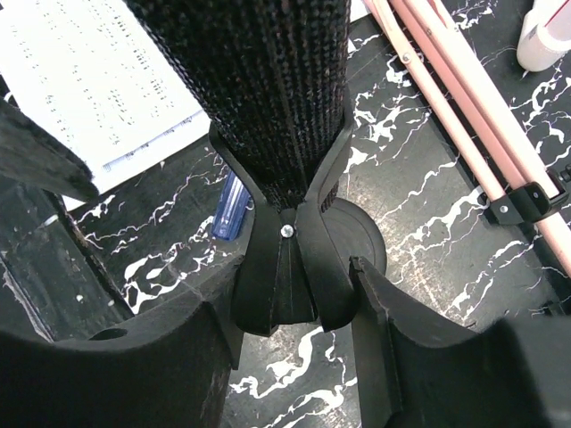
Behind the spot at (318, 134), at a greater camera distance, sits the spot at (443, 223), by 21.9 centimetres.
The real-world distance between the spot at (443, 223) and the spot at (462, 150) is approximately 6.5 centimetres.
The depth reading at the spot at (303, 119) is 9.5 centimetres.
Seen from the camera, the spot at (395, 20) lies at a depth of 33.2 centimetres.
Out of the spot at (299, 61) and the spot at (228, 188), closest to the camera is the spot at (299, 61).
